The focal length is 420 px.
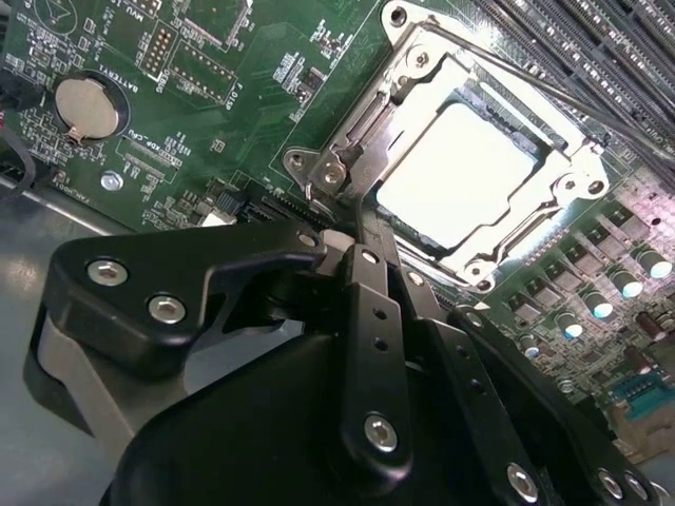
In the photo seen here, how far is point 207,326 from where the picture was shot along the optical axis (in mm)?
92

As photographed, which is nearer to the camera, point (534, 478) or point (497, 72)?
point (534, 478)

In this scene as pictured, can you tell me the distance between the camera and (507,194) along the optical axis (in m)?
0.15

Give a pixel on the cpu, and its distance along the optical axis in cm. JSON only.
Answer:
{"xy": [461, 175], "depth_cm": 14.4}

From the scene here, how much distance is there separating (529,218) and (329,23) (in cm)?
9.9

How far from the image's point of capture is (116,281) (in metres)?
0.07

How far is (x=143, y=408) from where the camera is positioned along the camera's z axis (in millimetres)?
64

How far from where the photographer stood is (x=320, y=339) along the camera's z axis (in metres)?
0.09

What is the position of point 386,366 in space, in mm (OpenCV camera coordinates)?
(9, 22, 78)

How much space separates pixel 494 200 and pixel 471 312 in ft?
0.16

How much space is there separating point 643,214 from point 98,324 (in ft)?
0.61

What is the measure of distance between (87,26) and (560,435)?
0.559ft

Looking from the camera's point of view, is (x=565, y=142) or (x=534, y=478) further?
(x=565, y=142)

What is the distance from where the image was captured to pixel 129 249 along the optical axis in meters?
0.08

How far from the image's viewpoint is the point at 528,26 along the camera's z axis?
4.87 inches

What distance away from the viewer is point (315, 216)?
0.536 ft

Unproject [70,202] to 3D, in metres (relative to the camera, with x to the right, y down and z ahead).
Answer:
(-0.103, -0.018, 0.160)

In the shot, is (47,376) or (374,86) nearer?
(47,376)
